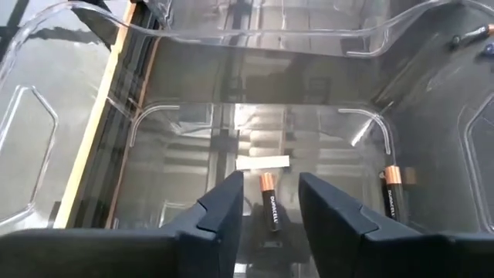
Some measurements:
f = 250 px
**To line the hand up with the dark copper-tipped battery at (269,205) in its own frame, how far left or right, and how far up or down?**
right 0.3 inches; down 2.7 inches

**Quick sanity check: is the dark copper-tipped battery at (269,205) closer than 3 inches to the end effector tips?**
no

